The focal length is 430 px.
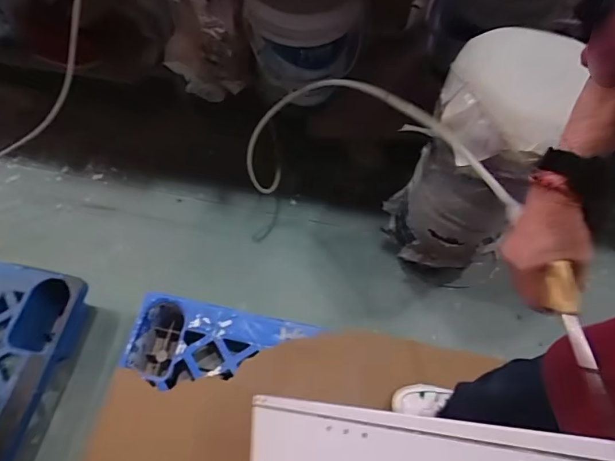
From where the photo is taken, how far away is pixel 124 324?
1219 millimetres

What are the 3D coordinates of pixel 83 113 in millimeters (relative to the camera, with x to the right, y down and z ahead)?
(-751, -393, 1445)

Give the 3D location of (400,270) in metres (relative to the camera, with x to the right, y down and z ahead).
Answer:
(0.286, 0.124, 1.320)

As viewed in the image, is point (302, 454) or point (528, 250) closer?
point (528, 250)

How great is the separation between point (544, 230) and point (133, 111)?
140.0cm

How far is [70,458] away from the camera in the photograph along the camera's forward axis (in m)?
0.979

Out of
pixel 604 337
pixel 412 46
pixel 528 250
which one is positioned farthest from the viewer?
pixel 412 46

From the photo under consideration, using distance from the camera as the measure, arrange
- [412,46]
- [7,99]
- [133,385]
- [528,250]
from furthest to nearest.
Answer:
[7,99], [412,46], [133,385], [528,250]

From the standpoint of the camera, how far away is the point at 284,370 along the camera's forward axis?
105.4 centimetres

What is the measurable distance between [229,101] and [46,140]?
0.645 meters

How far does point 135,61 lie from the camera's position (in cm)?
133.9

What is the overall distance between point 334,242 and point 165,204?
55.4 cm

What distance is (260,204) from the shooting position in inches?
54.21

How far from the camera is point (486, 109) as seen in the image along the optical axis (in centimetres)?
81.7

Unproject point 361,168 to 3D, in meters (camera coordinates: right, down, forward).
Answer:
(0.186, -0.214, 1.480)

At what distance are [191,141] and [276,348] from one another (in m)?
0.882

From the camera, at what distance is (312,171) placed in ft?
4.792

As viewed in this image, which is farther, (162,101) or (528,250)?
(162,101)

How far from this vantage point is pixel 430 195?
1094mm

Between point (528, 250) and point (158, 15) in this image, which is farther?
point (158, 15)

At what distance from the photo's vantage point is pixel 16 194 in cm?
143.6

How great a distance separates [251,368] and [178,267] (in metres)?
0.441

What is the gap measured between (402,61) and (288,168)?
498 mm
